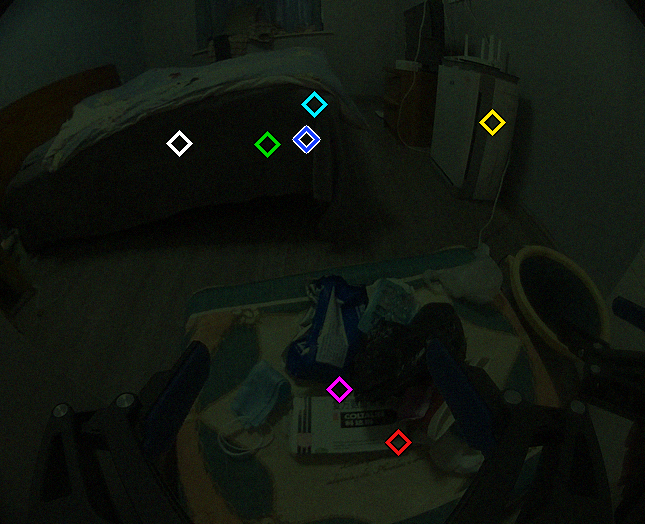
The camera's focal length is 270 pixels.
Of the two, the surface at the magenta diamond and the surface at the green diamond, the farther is the surface at the green diamond.
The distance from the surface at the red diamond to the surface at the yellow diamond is 110.7cm.
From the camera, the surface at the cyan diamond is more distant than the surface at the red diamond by 40.6cm.
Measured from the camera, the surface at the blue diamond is 69.9cm away.
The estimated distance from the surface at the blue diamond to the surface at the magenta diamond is 63.7cm.
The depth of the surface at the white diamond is 70.6cm.
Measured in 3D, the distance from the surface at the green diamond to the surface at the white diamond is 29.5cm.
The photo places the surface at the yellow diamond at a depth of 80.4cm.
